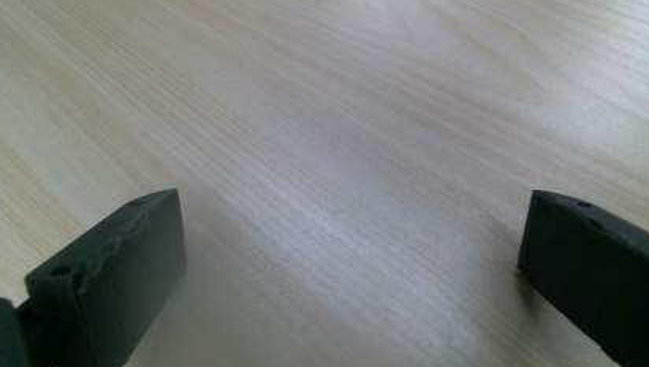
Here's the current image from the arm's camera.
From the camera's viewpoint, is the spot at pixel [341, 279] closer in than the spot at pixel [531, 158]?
Yes.
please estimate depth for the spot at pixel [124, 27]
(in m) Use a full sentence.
The spot at pixel [124, 27] sits 0.142 metres from the camera.
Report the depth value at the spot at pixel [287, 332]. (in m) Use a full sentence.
In camera coordinates, the spot at pixel [287, 332] has a depth of 0.090 metres.
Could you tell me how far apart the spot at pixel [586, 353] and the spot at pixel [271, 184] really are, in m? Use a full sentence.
The real-world distance between the spot at pixel [586, 353] and the spot at pixel [271, 184] is approximately 0.099 metres.
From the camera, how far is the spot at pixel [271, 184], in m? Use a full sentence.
The z-distance from the camera to the spot at pixel [271, 184] is 0.110 metres.
